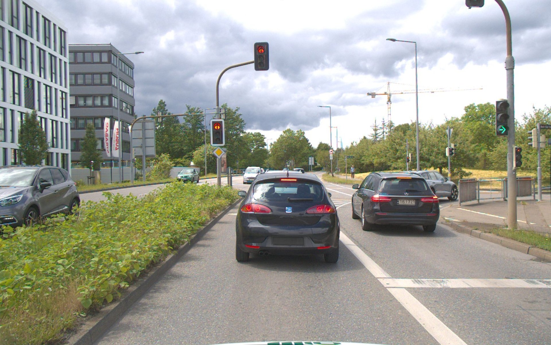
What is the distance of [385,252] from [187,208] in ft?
15.2

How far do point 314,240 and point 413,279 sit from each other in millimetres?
1543

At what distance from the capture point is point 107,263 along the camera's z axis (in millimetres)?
5443

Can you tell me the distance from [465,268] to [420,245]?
233 cm

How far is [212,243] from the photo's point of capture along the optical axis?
31.0ft

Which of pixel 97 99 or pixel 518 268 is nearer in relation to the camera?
pixel 518 268

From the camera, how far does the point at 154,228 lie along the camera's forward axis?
7.81m

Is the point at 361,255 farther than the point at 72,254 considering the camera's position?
Yes

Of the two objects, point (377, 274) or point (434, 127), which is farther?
point (434, 127)

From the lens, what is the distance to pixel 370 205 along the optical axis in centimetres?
1132

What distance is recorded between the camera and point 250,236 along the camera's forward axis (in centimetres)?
716

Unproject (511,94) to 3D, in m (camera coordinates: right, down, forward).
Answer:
(5.64, -1.75, 11.30)

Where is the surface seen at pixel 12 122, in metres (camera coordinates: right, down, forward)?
(-25.44, -4.24, 44.07)

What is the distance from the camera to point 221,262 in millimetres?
7800

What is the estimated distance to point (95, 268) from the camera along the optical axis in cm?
571

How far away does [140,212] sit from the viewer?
10.4 metres

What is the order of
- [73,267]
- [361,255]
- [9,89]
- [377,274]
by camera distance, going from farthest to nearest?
[9,89] → [361,255] → [377,274] → [73,267]

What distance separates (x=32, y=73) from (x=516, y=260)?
51162 millimetres

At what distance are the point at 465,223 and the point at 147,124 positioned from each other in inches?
1465

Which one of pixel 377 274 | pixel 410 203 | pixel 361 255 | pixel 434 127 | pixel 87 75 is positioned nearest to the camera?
pixel 377 274

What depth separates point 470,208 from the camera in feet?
58.9

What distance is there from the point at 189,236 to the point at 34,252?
146 inches

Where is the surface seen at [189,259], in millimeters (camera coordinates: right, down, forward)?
(-1537, 1444, 7869)
